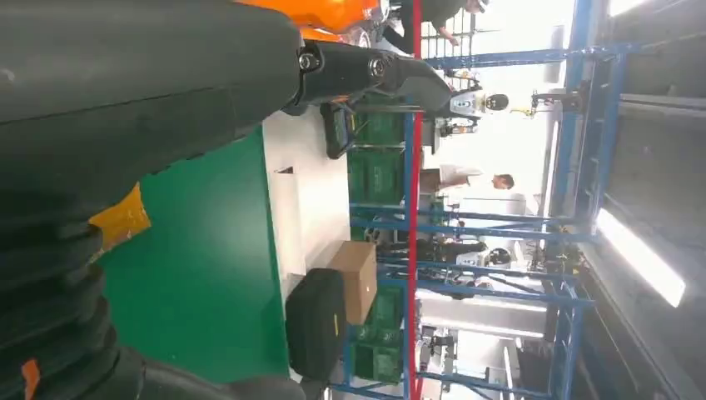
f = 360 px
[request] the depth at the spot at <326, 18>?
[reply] Looks like 55.8 centimeters.
